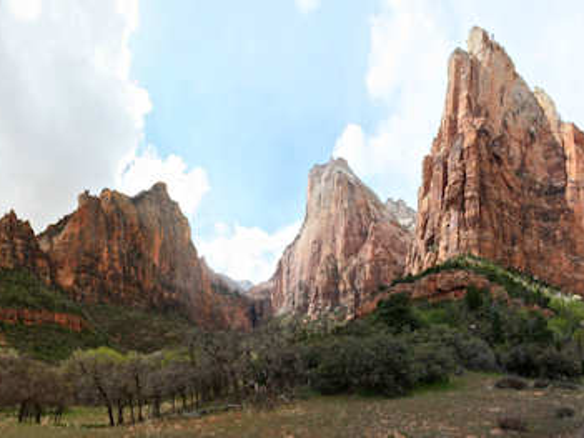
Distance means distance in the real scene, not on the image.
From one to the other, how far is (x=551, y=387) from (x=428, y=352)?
24.1 ft

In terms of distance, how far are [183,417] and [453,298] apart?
53139 millimetres

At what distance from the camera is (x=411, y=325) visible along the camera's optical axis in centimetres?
6471

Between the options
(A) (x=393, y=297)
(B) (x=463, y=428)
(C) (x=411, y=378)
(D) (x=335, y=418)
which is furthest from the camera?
(A) (x=393, y=297)

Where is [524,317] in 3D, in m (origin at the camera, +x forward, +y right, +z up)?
(68.70, 25.81, -11.00)

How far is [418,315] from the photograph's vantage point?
69.2 meters

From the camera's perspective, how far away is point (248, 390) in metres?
41.2

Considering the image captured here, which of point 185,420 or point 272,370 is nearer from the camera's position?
point 185,420

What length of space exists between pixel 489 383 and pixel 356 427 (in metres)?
19.1

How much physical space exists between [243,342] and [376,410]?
56.4 feet

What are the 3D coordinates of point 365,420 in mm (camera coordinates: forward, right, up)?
(24931, 2966, -8149)

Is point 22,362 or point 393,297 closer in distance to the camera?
point 22,362

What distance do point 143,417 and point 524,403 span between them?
2383cm

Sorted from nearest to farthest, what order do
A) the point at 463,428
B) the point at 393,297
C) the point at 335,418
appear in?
the point at 463,428
the point at 335,418
the point at 393,297

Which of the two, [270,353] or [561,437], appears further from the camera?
[270,353]

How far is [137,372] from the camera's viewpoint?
40301mm

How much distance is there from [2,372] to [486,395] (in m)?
38.3

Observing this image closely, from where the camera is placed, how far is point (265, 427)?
25052 mm

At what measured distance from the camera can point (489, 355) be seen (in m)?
48.7

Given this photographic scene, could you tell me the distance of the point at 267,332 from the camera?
1763 inches

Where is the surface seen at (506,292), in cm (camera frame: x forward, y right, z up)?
(8003, 2771, -960)

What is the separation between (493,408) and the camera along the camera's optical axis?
1034 inches

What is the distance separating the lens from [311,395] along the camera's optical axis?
124 ft
